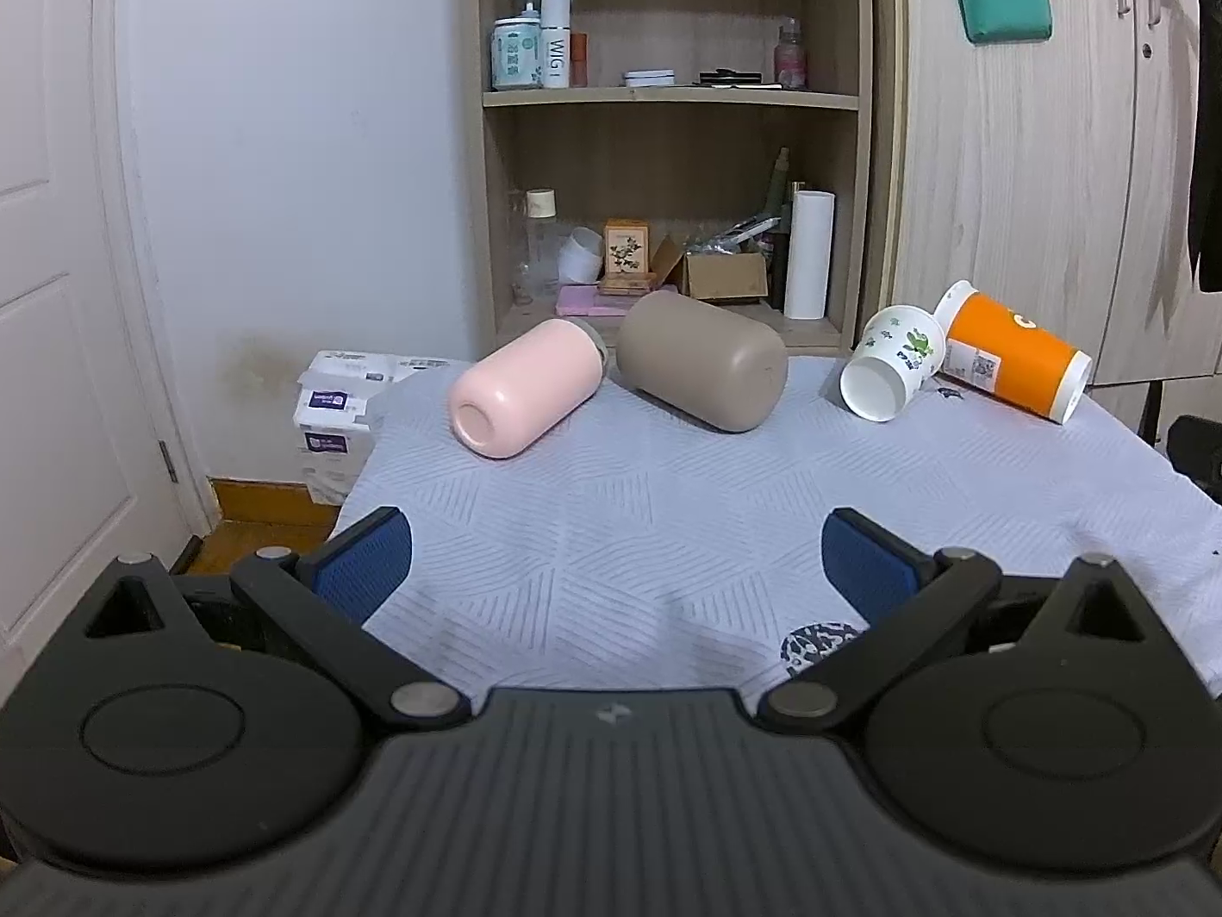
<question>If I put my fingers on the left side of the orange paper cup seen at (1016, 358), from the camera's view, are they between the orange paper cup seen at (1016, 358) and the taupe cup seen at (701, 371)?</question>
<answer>yes</answer>
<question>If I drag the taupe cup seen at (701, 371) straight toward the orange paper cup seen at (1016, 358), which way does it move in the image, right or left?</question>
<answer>right</answer>
